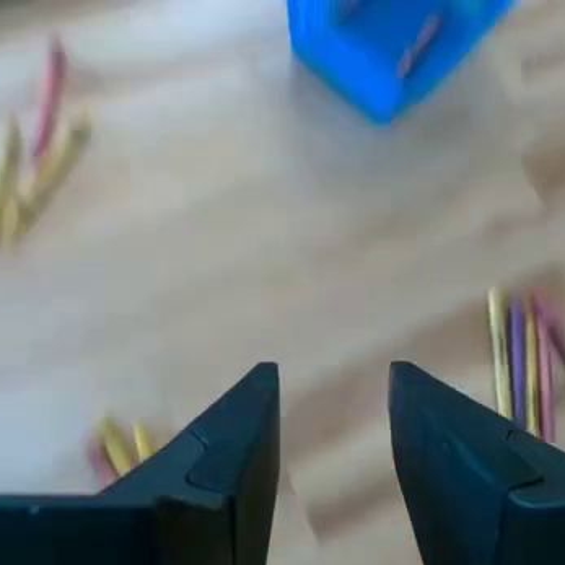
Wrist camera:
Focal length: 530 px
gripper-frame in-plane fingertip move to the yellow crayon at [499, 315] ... right: 129 millimetres, down: 76 millimetres
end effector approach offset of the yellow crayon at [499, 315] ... 231 millimetres
